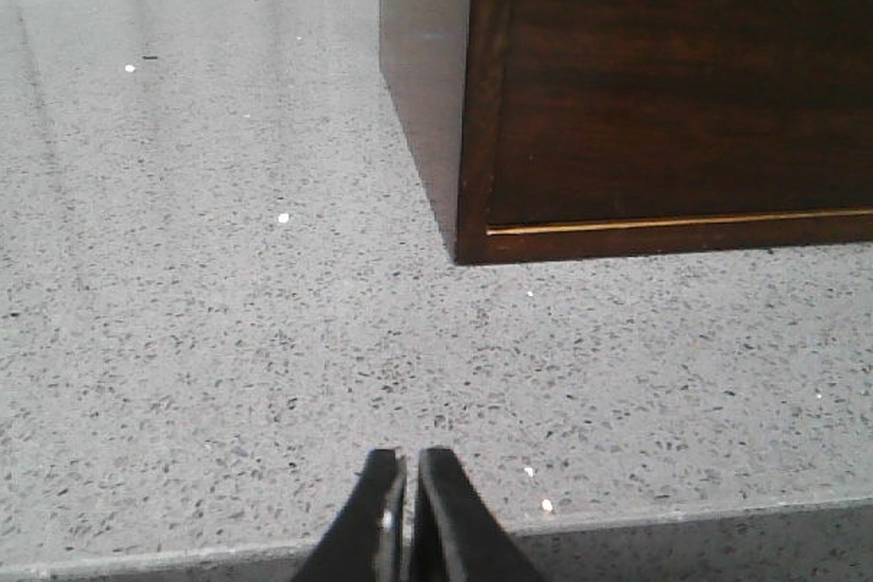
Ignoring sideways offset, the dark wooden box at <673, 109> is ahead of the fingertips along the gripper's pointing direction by 14.6 cm.
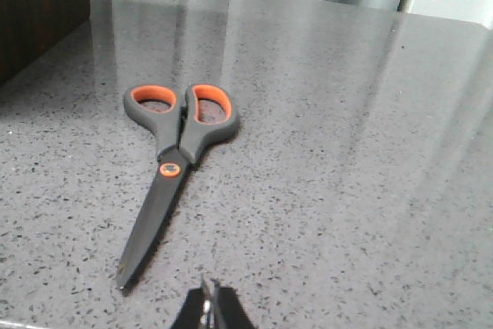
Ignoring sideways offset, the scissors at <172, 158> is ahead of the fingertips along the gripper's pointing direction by 11.8 cm.
